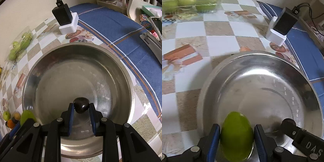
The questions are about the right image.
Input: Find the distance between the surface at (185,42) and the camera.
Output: approx. 20.7 centimetres
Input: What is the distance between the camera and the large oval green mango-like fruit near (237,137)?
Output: approx. 9.8 centimetres
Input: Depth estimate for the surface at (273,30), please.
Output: approx. 27.3 centimetres
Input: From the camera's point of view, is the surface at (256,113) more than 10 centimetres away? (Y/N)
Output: Y
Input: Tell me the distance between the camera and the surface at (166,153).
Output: approx. 11.3 centimetres
